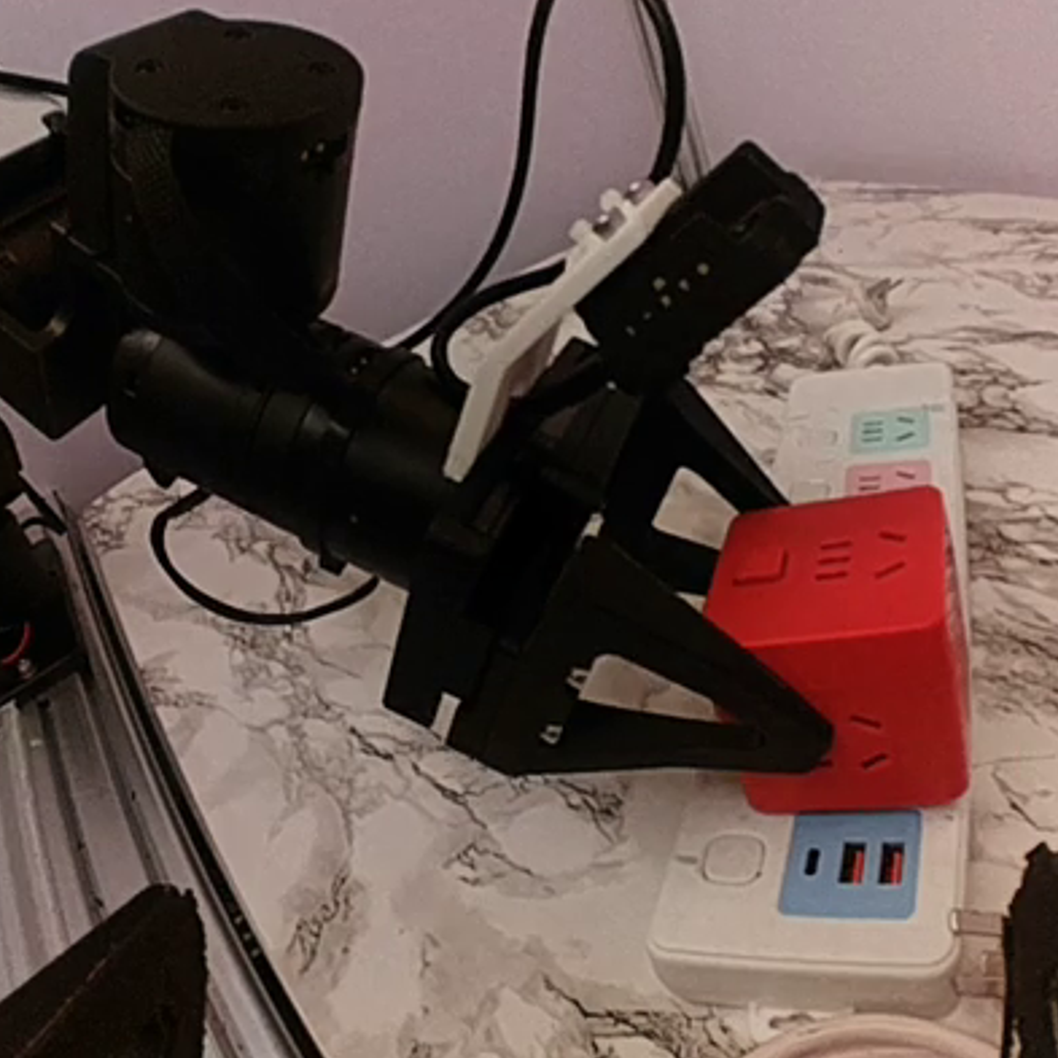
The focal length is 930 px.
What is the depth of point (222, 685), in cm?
40.5
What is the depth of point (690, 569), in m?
0.253
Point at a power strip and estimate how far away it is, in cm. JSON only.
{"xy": [811, 911], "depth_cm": 20.5}
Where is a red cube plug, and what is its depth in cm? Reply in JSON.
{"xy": [835, 590], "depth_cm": 21.2}
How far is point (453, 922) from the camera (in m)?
0.263
